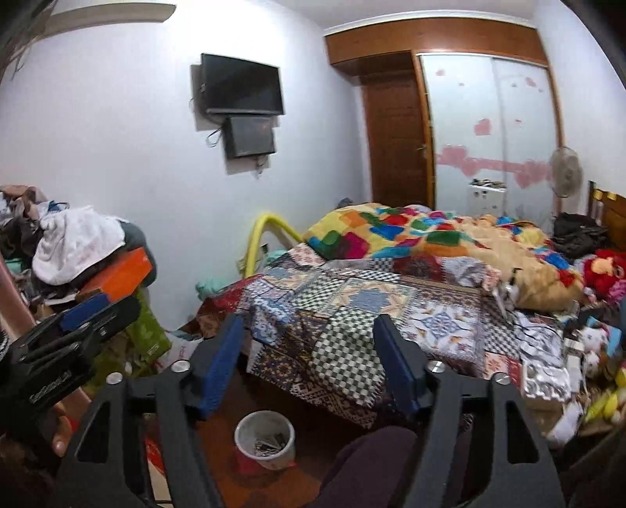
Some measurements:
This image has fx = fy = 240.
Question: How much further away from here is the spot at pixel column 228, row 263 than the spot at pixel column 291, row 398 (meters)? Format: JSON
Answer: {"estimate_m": 0.7}

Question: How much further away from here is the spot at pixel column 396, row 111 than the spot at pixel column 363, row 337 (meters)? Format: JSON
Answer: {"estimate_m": 2.0}

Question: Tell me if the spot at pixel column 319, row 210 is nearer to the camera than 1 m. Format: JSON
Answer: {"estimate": false}

